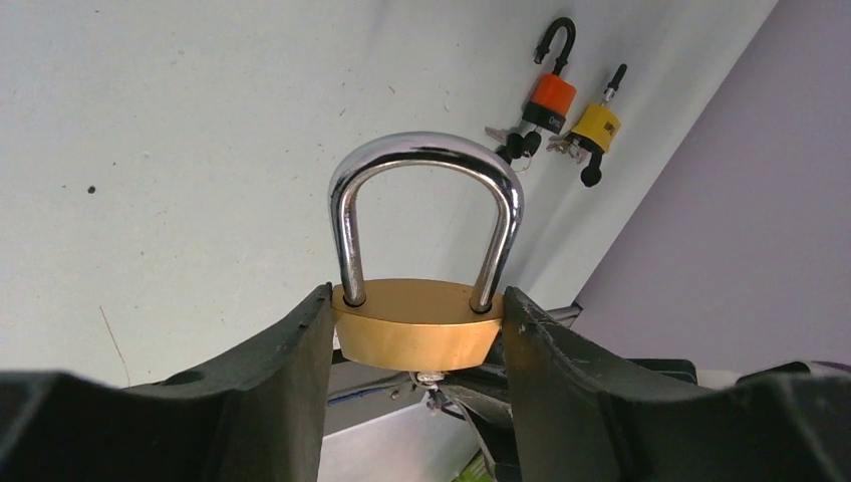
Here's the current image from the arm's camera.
A caption banner slides in from one edge of the photo. From which edge, bottom or top, must it come to cover the shackle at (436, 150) before the brass padlock?

top

Measuring in pixels up from the bottom edge of the photo, is the shackle at a lesser height than the brass padlock?

no

